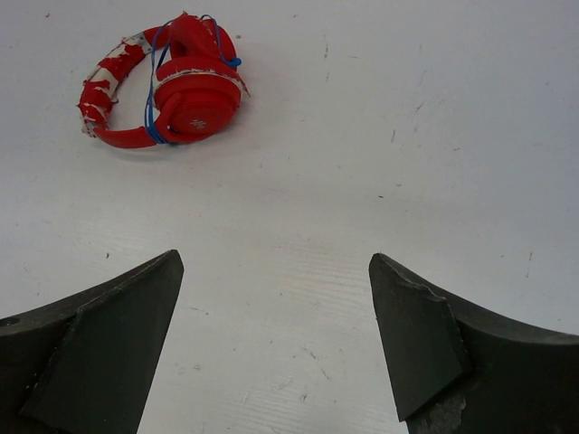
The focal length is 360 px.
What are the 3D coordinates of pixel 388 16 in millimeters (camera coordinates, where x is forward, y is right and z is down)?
(411, 116, -241)

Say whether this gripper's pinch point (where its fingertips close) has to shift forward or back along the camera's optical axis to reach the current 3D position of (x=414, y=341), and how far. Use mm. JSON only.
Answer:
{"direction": "back", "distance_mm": 51}

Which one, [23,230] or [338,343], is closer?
[338,343]

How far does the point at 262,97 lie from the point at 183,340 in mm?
271

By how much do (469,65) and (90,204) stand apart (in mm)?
440

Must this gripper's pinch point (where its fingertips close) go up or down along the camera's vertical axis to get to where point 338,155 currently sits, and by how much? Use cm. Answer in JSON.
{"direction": "up", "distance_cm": 8.5}

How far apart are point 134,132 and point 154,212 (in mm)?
84

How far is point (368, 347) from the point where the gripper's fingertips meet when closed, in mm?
197

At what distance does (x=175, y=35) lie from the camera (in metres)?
0.35

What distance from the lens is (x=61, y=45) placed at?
0.47m

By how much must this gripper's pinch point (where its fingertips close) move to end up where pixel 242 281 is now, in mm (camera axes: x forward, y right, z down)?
(190, -39, 40)

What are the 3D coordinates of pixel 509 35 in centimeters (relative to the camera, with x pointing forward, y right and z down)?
(38.3, 24.0, -20.4)

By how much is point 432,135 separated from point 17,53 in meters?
0.54

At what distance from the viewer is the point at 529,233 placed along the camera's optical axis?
12.53 inches

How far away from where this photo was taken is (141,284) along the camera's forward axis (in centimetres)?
11.0

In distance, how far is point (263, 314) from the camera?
32.8cm

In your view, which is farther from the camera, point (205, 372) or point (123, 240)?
point (123, 240)

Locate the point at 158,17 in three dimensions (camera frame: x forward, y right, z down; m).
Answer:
(0.459, -0.172, -0.269)

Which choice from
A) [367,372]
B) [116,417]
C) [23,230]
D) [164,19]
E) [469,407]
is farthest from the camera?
[164,19]

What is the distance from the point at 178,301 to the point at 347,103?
270 millimetres

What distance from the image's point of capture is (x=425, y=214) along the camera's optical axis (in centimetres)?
33.6

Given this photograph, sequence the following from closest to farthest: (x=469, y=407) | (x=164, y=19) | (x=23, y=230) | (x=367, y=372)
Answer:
(x=469, y=407) → (x=367, y=372) → (x=23, y=230) → (x=164, y=19)

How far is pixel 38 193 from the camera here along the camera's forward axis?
40.2 cm

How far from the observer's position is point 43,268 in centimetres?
37.2

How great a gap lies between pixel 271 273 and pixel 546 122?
1.017ft

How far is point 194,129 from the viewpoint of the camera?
0.37m

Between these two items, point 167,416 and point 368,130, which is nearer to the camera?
point 167,416
